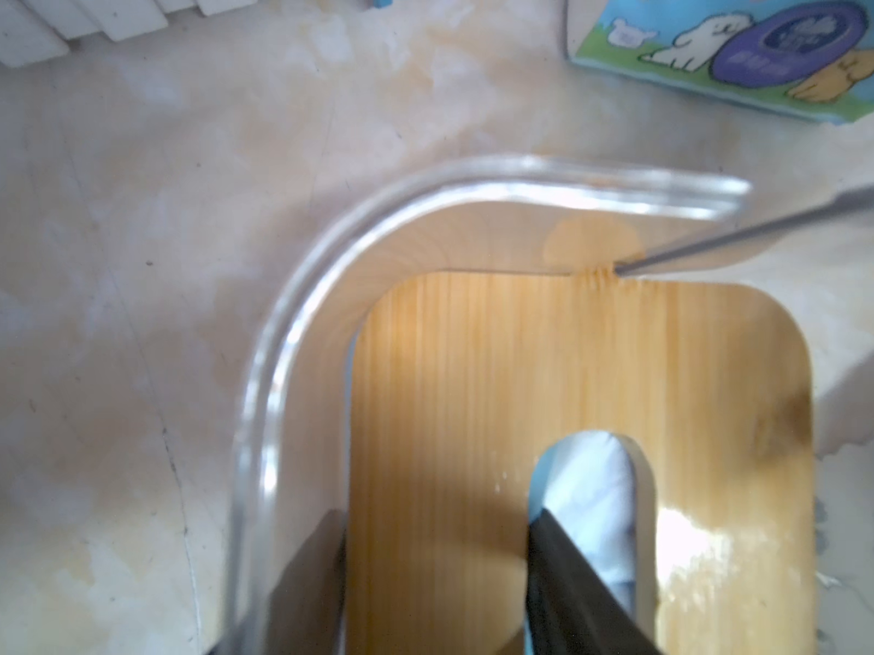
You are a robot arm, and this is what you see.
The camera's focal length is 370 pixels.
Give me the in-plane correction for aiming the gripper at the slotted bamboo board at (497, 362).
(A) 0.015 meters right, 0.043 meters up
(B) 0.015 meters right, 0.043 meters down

A

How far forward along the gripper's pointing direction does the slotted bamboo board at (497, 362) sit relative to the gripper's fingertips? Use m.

0.008 meters

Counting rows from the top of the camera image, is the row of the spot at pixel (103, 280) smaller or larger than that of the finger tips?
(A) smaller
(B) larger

A

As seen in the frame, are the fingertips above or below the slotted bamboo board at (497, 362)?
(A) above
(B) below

B

